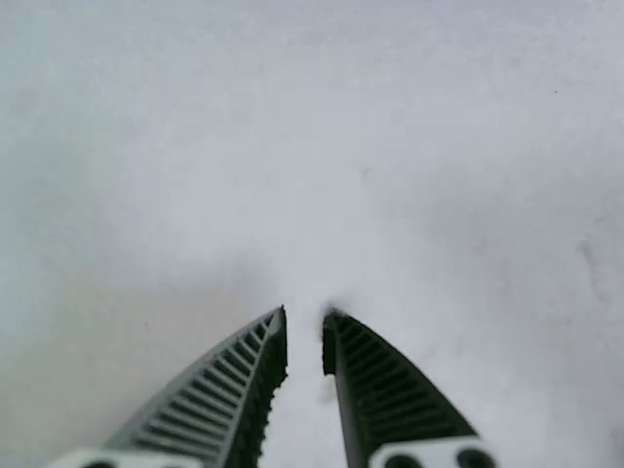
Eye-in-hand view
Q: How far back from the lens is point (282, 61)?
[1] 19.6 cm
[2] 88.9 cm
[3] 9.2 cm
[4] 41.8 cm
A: 1
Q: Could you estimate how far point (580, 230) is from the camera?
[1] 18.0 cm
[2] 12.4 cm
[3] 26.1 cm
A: 1
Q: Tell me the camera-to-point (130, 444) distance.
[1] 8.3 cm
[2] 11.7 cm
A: 1
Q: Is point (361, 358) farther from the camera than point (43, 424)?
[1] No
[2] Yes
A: 1
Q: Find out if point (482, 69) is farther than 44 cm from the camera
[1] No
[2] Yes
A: 1
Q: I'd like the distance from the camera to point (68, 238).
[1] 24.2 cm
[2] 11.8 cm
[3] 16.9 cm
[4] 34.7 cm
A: 3
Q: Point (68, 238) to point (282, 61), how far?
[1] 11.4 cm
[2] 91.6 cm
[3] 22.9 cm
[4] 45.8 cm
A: 1
